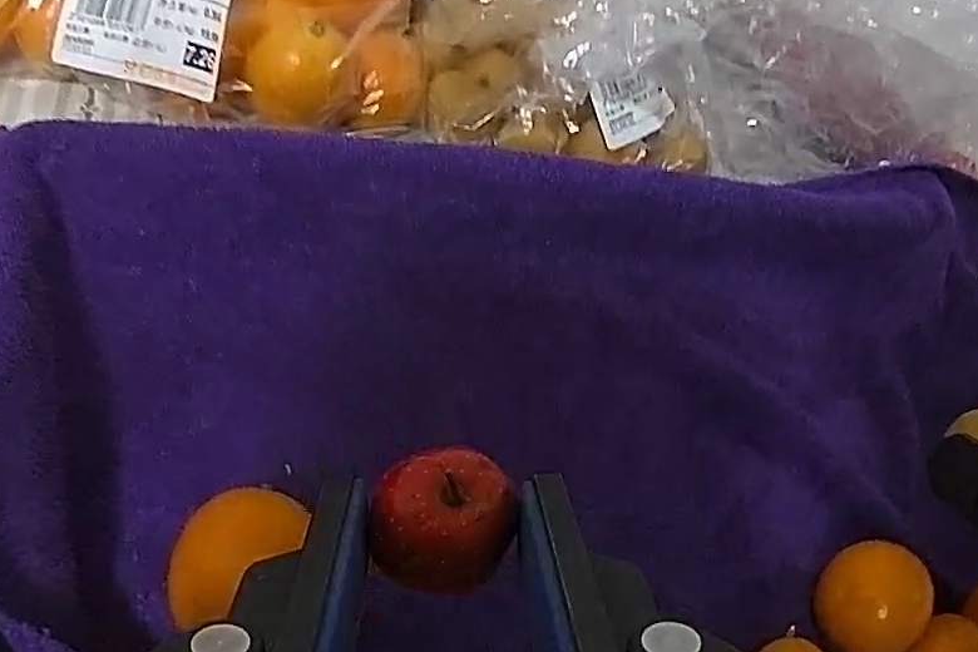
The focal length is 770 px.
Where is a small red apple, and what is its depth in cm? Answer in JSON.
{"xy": [443, 507], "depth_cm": 11.2}
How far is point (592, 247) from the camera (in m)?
0.22
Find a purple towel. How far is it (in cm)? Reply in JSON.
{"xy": [151, 320], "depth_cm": 16.3}
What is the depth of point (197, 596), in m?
0.12
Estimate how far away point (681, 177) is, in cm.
21.9
